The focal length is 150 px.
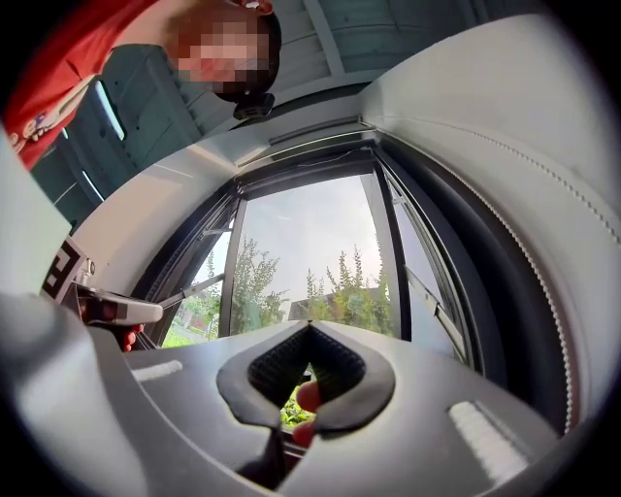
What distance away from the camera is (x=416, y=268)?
0.314 meters

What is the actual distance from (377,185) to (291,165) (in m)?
0.370

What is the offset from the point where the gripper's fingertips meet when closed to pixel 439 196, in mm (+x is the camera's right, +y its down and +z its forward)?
(222, -141, 83)

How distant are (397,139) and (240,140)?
86.1 centimetres

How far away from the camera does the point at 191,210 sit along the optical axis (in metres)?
0.480

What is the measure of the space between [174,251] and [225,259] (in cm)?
24.3

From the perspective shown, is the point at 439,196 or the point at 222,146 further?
the point at 222,146

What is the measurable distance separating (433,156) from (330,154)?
1.352 feet

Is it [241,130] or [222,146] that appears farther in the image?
[241,130]

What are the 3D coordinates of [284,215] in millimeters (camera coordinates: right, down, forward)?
(-108, -147, 631)

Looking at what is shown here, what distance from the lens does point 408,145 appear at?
0.965 ft

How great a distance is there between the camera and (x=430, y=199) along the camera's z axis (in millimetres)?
206

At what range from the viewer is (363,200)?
0.541 m

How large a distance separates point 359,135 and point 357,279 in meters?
0.608

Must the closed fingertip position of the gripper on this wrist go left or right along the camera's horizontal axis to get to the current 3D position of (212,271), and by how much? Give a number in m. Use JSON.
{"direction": "left", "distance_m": 0.399}

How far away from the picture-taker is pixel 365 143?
49.2 centimetres

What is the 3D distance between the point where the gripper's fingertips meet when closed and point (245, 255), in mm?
590

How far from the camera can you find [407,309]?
340mm

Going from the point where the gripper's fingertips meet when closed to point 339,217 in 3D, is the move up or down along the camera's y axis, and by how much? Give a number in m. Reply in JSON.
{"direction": "up", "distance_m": 0.174}

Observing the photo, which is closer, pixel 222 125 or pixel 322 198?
pixel 322 198

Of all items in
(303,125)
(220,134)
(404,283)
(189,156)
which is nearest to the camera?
(404,283)

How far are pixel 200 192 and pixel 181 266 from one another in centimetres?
31.5

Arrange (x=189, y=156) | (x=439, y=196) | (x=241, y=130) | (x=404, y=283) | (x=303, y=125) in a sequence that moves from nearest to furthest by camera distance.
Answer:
(x=439, y=196), (x=404, y=283), (x=189, y=156), (x=241, y=130), (x=303, y=125)

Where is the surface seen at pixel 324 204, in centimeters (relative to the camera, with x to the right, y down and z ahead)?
(6.3, -18.6, 58.9)

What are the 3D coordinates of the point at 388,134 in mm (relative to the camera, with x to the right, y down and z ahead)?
(306, -446, 443)

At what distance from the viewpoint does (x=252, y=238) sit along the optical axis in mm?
646

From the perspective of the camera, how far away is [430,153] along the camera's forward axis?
224mm
